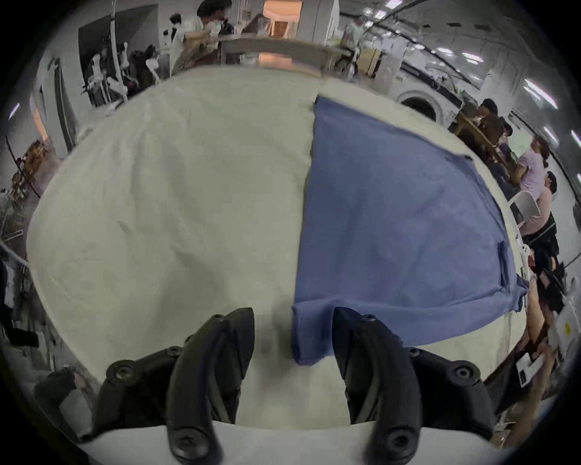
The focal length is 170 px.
Query: Give me the depth of point (181, 262).
A: 135.2 cm
B: 28.6 cm
C: 62.2 cm
D: 13.2 cm
Result: D: 13.2 cm
Query: Who is nearer to the camera, point (158, 223) or point (369, 135)?
A: point (369, 135)
B: point (158, 223)
Result: B: point (158, 223)
Query: what's the real distance point (181, 262) to point (158, 226)
A: 1.2 cm
B: 10.1 cm
C: 5.0 cm
D: 2.4 cm
Result: C: 5.0 cm
Query: depth check: point (229, 136) vs point (156, 210), which is farther
A: point (156, 210)
B: point (229, 136)
Result: B: point (229, 136)
